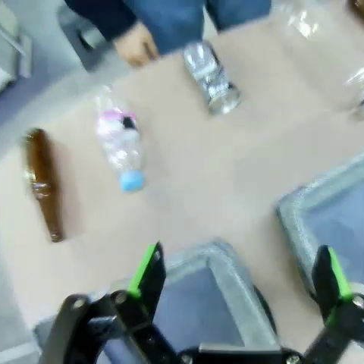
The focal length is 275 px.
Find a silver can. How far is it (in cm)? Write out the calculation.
Position in the image: (212, 76)
Endpoints: (197, 84), (224, 69)
Apparent size = √((224 − 197)² + (84 − 69)²) = 31 px
Physical size ≈ 4.5 cm
Depth = focal length × physical size / apparent size = 275 × 4.5 / 31 = 39.9 cm
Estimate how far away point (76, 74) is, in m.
1.178
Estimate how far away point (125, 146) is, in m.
0.378
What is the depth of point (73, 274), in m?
0.339
